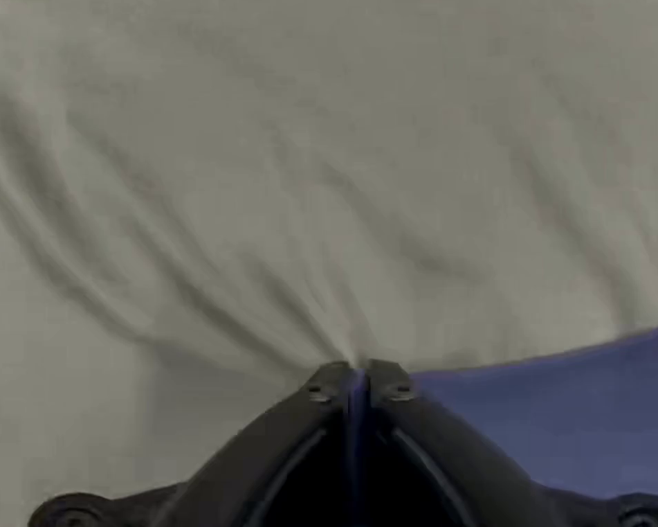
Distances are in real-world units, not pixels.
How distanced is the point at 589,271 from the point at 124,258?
0.160 m

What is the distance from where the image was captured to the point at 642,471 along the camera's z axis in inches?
3.55

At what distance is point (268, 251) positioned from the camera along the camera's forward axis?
5.00 inches

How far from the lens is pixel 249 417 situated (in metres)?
0.113

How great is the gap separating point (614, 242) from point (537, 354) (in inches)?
1.92

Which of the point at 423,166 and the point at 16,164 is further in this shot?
the point at 16,164

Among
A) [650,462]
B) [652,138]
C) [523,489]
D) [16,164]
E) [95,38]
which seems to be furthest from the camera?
[95,38]

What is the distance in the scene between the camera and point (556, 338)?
0.108 metres

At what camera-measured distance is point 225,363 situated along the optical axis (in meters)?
0.118

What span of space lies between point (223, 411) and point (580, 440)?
0.108m

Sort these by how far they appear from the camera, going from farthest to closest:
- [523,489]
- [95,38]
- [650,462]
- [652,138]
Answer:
[95,38], [652,138], [650,462], [523,489]

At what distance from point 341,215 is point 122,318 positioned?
0.275 feet

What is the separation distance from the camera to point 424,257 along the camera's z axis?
0.120 meters

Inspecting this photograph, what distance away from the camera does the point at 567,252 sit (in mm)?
115

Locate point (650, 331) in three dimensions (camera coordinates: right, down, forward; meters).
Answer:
(0.109, 0.029, 0.107)

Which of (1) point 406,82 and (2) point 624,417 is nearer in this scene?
(2) point 624,417

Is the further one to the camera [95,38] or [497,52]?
[95,38]

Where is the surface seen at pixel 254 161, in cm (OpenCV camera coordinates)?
(-2.7, -3.6, 13.8)

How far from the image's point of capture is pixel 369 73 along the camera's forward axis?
145 mm

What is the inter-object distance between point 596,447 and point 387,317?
80 millimetres

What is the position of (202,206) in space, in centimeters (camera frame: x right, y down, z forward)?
(-4.5, -1.9, 13.5)

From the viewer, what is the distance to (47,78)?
0.172 meters

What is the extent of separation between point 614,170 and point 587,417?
0.296ft
